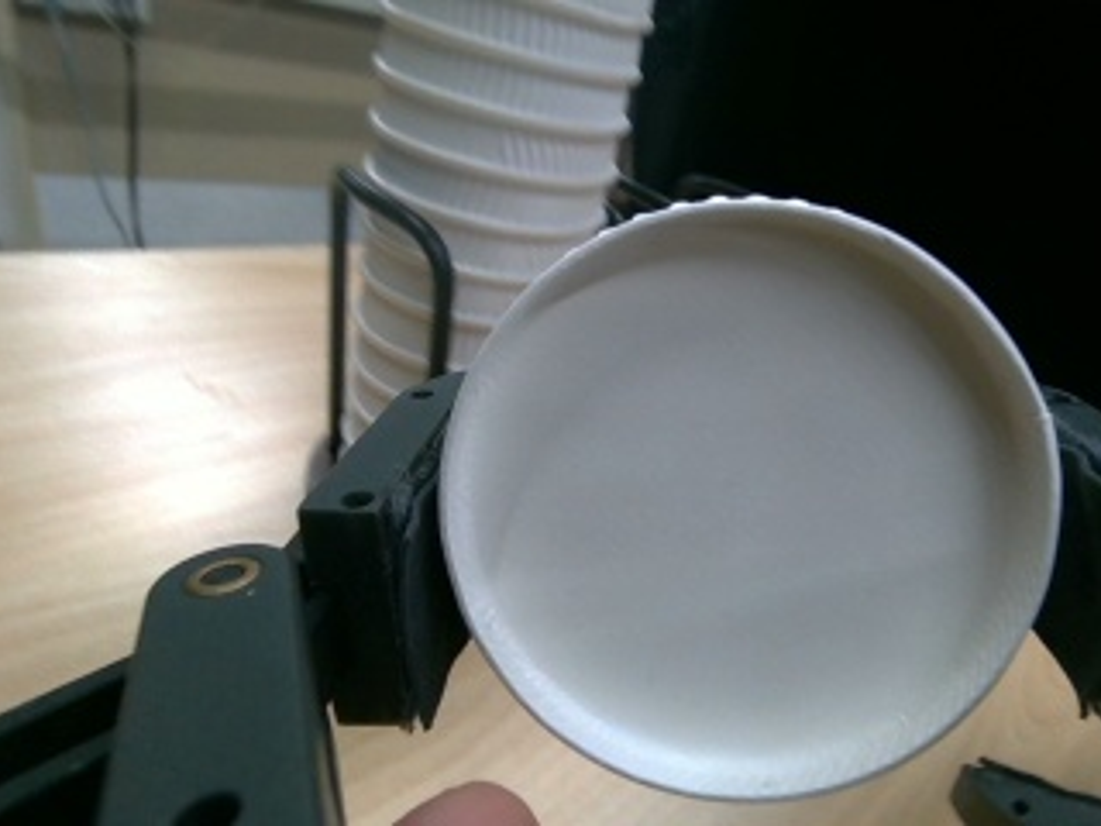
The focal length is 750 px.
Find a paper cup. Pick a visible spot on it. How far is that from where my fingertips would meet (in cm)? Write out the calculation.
Where the fingertips would meet: pixel (720, 426), depth ≈ 11.2 cm
Paper cup: pixel (751, 456), depth ≈ 8.9 cm
Forward = object depth - fingertip depth = 8.9 - 11.2 = -2.3 cm
Right of the fingertips ≈ 0.2 cm
Down from the fingertips ≈ 0.3 cm
Distance = √(forward² + right² + down²) = √((-2.3)² + 0.2² + 0.3²) = 2.3 cm
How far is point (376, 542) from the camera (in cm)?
7.3
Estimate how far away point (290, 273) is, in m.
0.442
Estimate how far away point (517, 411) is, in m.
0.087
